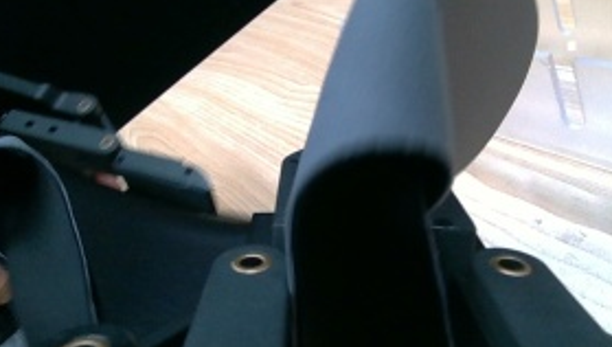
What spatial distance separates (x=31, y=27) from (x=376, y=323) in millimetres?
869

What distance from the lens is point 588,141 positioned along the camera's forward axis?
22.3 cm

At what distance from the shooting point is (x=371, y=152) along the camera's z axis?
0.068m

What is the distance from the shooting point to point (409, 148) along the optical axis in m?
0.067

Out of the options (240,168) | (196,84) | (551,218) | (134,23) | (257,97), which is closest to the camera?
(551,218)

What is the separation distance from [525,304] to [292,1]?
0.521m

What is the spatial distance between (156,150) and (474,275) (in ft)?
1.332

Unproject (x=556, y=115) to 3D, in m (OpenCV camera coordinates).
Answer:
(0.121, -0.028, 0.228)

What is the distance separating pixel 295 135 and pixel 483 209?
162mm

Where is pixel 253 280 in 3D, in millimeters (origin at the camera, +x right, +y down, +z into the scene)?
(-8, 16, 74)

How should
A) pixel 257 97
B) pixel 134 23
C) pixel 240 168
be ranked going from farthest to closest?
pixel 134 23, pixel 257 97, pixel 240 168

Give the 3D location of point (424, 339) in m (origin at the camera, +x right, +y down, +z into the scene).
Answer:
(0.019, 0.026, 0.074)

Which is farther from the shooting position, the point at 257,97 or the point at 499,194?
the point at 257,97

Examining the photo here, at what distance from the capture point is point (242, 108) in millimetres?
427

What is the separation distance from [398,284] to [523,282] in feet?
0.061

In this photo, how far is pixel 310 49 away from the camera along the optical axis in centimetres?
44.3

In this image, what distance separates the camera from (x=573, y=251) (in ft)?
0.683

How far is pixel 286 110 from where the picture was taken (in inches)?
15.49

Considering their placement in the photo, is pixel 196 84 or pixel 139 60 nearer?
pixel 196 84

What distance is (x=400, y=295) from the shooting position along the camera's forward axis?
0.246 feet

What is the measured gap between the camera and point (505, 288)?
0.227 feet

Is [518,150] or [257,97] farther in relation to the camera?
[257,97]
